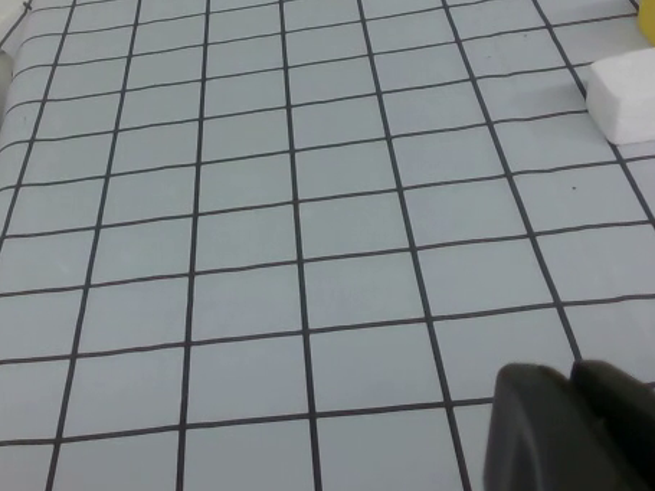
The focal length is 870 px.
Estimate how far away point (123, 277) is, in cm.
38.4
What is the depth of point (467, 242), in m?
0.37
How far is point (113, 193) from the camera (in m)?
0.43
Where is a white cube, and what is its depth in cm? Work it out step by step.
Position in the image: (635, 87)
Endpoints: (629, 52), (642, 141)
Size in the image = √((642 - 629)² + (141 - 52)²) = 90 px
Physical size ≈ 4.2 cm
Depth = focal length · physical size / size in the image = 870 · 4.2 / 90 = 40.6 cm
